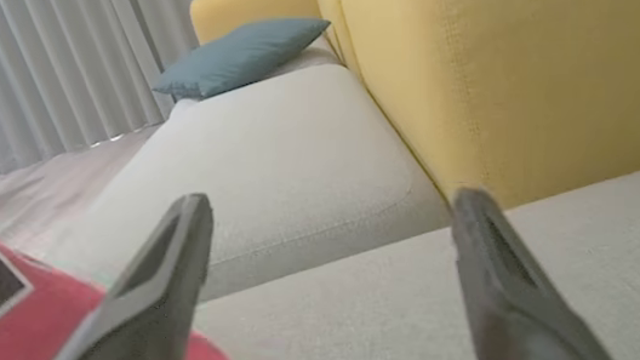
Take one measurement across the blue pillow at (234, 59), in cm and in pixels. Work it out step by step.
True span: about 52.7 cm
Edges: (166, 93), (320, 19)
Apparent span = sqrt((320 - 166)^2 + (93 - 19)^2) = 171 px
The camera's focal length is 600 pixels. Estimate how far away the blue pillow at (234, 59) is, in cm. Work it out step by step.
Distance from the camera = focal length * true span / apparent span = 600 * 52.7 / 171 = 184.9 cm
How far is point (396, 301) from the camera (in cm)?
39.4
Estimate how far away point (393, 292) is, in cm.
41.1
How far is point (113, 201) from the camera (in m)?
0.94
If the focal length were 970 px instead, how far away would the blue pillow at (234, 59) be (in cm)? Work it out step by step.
Distance from the camera = focal length * true span / apparent span = 970 * 52.7 / 171 = 298.9 cm
